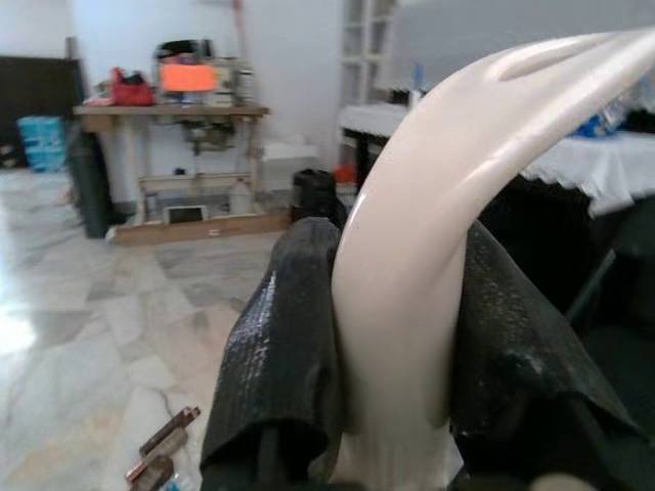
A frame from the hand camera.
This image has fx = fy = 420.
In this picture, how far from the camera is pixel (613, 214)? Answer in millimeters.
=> Estimated at 973mm.
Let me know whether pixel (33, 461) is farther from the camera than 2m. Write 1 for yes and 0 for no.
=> 0
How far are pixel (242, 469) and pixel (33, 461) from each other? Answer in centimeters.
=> Best guess: 120.5cm.
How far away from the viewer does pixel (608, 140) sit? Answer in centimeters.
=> Estimated at 103.9cm.
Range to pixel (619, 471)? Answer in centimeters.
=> Maybe 7.3cm.
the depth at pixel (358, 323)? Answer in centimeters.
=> About 6.1cm.
